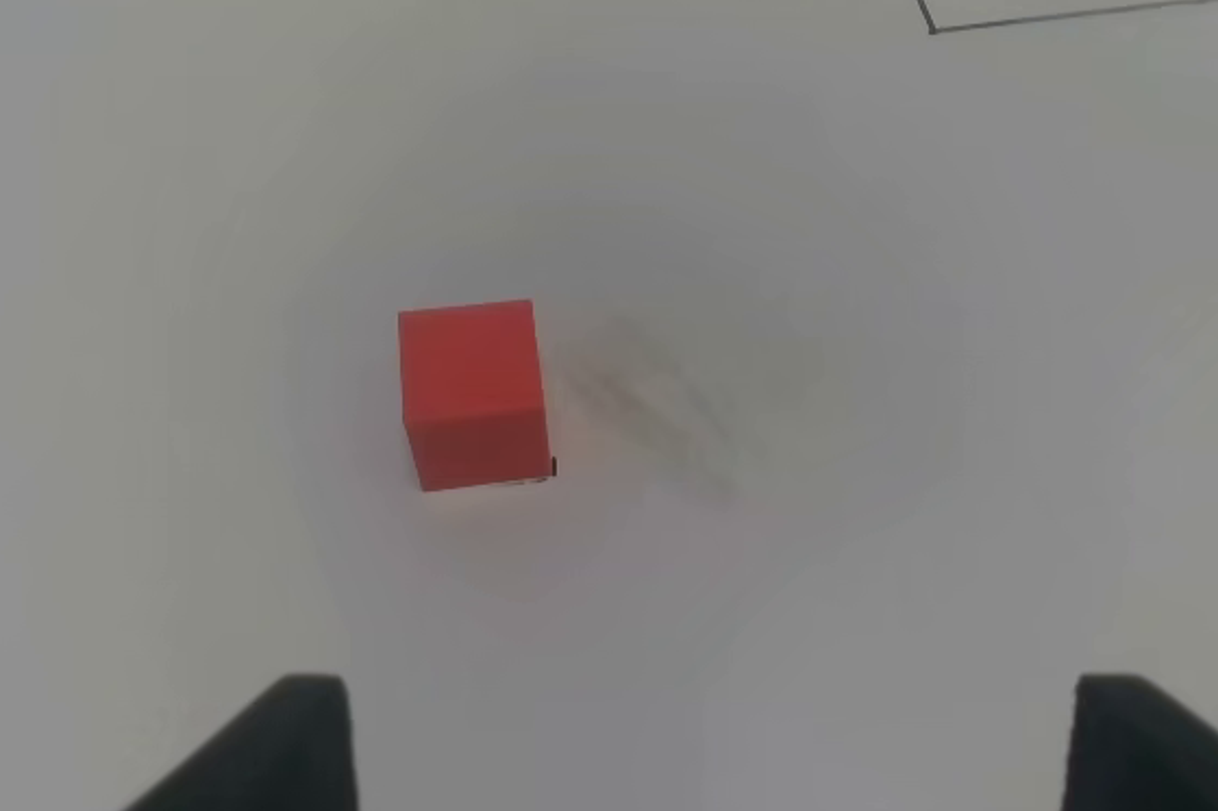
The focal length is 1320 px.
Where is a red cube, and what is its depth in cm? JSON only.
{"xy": [468, 357], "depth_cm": 38.3}
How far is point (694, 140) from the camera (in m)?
0.491
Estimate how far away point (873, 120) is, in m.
0.498
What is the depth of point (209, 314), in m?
0.443
